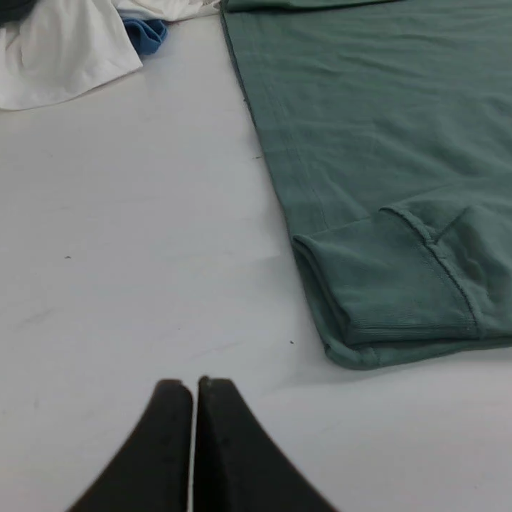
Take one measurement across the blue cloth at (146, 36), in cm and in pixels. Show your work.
Actual size ≈ 3.2 cm
Opposite edges: (129, 36), (165, 36)
Size in pixels = 165 − 129 = 36 px
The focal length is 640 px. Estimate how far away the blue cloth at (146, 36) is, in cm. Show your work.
Depth = focal length × actual size ÷ size in pixels = 640 × 3.2 ÷ 36 = 56.9 cm
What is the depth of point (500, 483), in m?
0.232
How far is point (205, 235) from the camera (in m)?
0.367
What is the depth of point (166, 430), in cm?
9.3
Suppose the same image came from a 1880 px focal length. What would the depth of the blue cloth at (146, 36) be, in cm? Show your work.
Depth = focal length × actual size ÷ size in pixels = 1880 × 3.2 ÷ 36 = 167.1 cm
